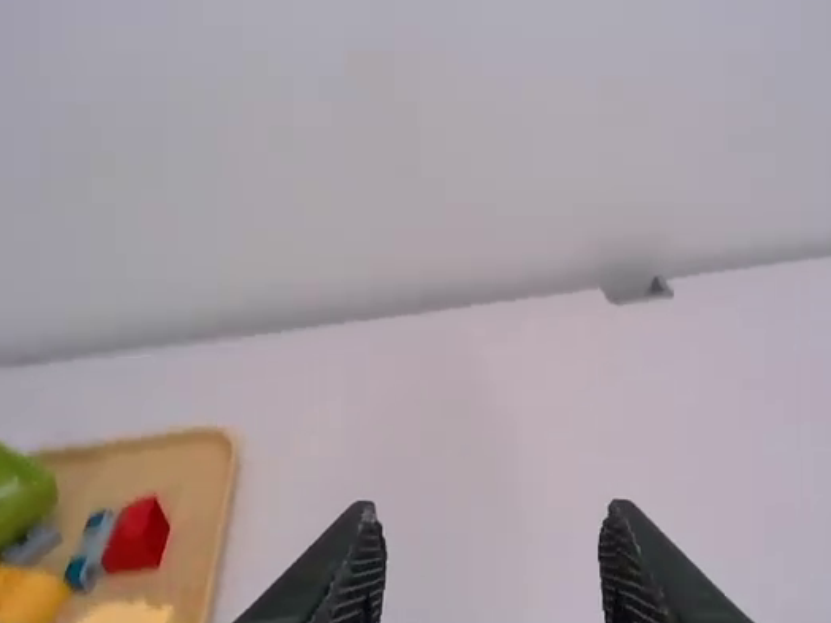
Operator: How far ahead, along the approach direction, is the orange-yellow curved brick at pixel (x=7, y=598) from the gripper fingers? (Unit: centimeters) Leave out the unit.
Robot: 16.7
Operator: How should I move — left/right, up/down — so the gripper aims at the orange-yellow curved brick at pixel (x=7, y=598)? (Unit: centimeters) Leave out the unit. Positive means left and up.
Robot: [26.7, -22.3]
